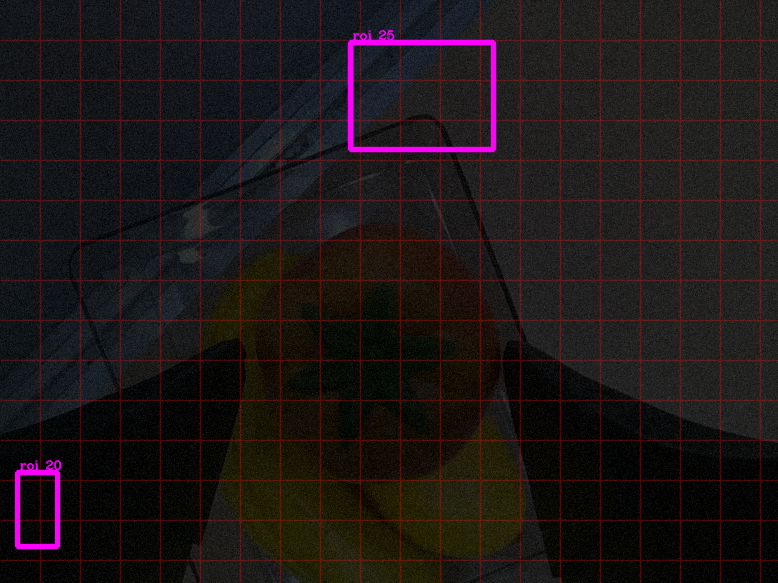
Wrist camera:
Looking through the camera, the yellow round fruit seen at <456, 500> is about 197 mm away.
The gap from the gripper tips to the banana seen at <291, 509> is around 81 mm.
